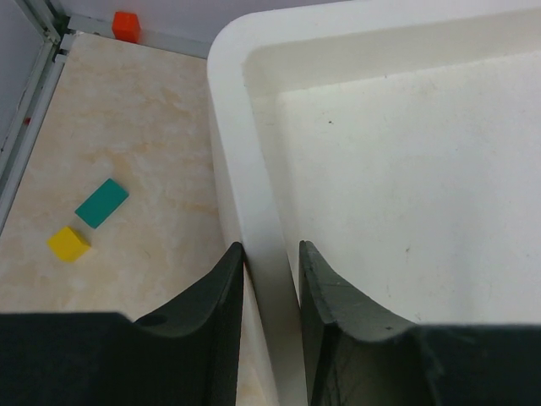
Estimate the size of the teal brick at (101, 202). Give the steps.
Real span ≈ 5.0 cm
Edges: (84, 221), (119, 185)
Span in pixels = sqrt((119 - 84)^2 + (221 - 185)^2) = 50 px
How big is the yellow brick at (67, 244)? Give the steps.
Real span ≈ 3.1 cm
Edges: (57, 232), (78, 257)
Span in pixels = sqrt((78 - 57)^2 + (257 - 232)^2) = 33 px
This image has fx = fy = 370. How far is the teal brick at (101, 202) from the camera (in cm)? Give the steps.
Distance = focal length * real span / span in pixels = 370 * 5.0 / 50 = 37.0 cm
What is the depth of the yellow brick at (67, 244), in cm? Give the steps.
Distance = focal length * real span / span in pixels = 370 * 3.1 / 33 = 34.8 cm
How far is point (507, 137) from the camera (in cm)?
19.0
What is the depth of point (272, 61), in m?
0.158
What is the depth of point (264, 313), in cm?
12.8
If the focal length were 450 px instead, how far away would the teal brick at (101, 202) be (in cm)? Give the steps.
Distance = focal length * real span / span in pixels = 450 * 5.0 / 50 = 45.0 cm
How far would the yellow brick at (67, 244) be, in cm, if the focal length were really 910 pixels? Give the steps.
Distance = focal length * real span / span in pixels = 910 * 3.1 / 33 = 85.5 cm
